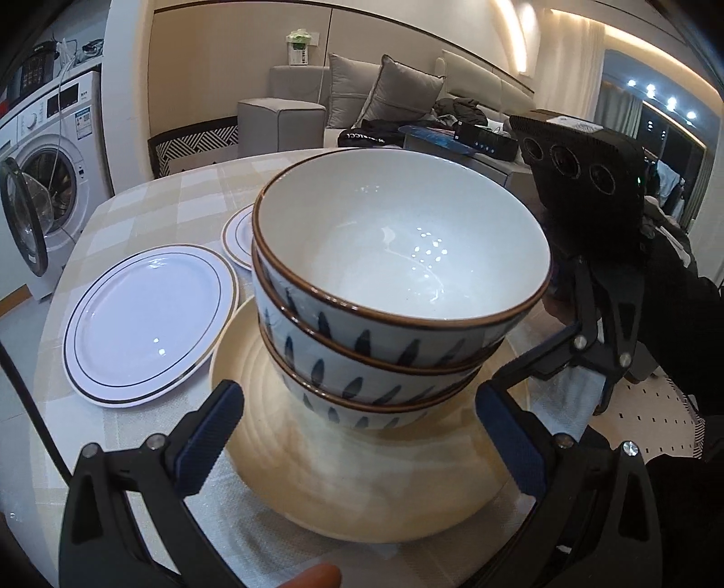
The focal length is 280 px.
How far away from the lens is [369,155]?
0.443 ft

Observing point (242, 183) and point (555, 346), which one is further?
point (242, 183)

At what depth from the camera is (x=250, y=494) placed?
0.386 ft

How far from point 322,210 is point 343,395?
90 mm

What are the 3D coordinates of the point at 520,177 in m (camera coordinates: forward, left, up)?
(0.618, -0.444, 0.344)

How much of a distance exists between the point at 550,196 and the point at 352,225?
12.6 cm

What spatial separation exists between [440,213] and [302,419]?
5.62 inches

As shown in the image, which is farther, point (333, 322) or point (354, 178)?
point (354, 178)

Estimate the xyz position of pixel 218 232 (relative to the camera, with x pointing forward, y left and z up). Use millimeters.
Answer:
(294, 167, 82)

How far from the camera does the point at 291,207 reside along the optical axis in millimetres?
119

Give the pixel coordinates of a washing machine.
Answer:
(41, 181)

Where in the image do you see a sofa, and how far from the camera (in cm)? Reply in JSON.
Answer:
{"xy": [298, 126], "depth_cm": 78.8}

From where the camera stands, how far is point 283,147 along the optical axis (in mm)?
821

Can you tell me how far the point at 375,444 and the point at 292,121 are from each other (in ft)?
3.111

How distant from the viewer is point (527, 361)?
12.4cm

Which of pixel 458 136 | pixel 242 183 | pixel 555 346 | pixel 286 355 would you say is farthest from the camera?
pixel 458 136

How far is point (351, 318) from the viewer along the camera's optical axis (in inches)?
2.64

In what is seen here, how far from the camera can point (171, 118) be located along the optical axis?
3.242 ft

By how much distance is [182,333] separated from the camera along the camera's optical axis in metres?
0.184

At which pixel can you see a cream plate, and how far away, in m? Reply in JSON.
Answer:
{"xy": [362, 489], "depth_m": 0.125}
